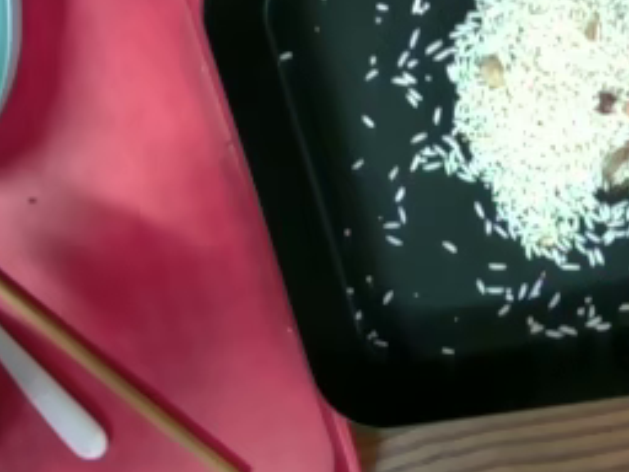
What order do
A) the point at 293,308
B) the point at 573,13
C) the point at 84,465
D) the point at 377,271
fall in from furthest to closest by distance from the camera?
the point at 84,465 → the point at 377,271 → the point at 293,308 → the point at 573,13

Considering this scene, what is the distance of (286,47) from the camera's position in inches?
12.43

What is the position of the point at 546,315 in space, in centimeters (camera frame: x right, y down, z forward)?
(9.0, 3.1, 31.5)

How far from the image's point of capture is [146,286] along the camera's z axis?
0.363 m

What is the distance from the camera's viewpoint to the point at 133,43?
0.333m

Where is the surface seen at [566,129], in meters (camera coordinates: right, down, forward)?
(0.091, -0.039, 0.290)

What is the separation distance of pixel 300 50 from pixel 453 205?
8.5 centimetres

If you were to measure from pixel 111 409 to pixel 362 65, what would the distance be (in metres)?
0.206

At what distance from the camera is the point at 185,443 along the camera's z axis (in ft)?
1.228

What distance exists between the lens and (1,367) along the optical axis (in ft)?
1.310

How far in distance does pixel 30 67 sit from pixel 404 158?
172 millimetres

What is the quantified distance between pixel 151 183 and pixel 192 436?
12.1cm

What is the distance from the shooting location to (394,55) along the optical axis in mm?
304

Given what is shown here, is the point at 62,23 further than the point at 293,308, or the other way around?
the point at 62,23

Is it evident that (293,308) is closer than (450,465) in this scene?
Yes

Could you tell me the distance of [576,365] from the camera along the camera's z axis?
309 mm

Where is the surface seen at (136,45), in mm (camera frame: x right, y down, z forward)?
(-76, -81, 333)

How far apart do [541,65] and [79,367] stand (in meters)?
0.252

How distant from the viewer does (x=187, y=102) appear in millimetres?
333

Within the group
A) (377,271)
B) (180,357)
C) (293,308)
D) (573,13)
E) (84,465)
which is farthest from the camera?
(84,465)

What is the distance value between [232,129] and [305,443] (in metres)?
0.151

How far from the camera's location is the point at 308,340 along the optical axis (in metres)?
0.313

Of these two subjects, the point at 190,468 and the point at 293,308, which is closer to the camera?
the point at 293,308
